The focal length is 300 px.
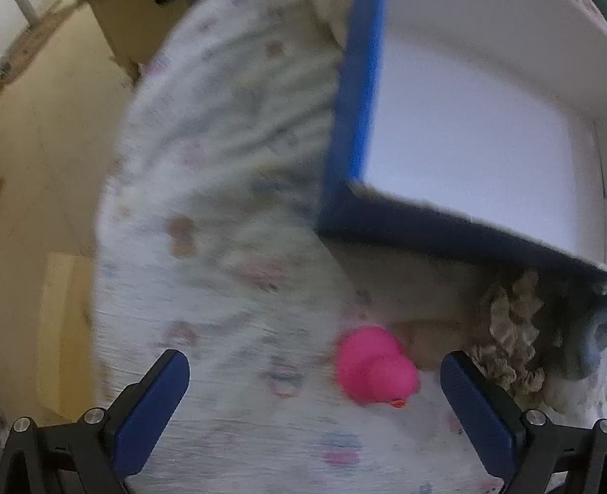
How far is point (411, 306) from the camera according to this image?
184 millimetres

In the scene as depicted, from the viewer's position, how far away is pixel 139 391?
76mm

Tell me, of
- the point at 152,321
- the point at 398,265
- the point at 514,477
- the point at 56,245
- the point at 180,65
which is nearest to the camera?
the point at 514,477

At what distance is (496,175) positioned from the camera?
0.204 m

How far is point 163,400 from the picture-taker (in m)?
0.084

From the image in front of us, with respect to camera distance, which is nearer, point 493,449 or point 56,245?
point 493,449

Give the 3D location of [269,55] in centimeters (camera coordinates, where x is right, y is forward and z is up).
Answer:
(-3.2, 23.7, 17.6)

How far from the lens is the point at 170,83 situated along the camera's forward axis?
217 mm

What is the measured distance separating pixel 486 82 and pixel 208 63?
0.831 feet

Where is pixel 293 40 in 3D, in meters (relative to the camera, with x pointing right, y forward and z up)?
(-0.011, 0.246, 0.203)

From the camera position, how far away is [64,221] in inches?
27.36

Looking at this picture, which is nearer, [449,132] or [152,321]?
[152,321]

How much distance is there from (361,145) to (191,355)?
153 millimetres

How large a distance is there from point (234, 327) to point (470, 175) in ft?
0.662

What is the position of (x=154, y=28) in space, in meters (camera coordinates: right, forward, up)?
(-0.395, 0.569, 0.579)

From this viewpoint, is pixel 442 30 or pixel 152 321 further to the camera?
pixel 442 30

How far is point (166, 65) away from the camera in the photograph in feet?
0.733

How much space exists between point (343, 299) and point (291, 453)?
0.102 meters

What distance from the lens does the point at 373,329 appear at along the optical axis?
6.82 inches

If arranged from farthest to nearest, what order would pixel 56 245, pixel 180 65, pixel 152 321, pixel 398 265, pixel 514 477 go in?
pixel 56 245
pixel 180 65
pixel 398 265
pixel 152 321
pixel 514 477

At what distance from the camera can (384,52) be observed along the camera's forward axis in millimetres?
212

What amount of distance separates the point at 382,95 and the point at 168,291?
0.207 m

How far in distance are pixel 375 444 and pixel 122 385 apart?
6.49 inches
